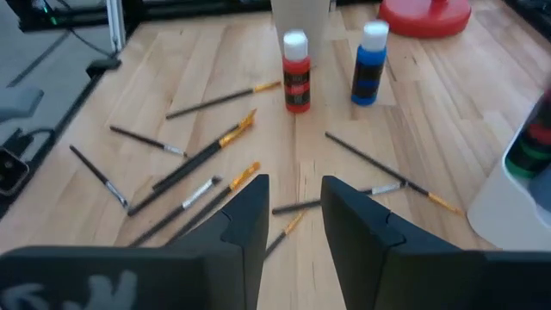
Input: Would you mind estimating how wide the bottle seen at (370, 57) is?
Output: About 3.0 centimetres across.
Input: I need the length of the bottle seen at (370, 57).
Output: close to 10.3 centimetres
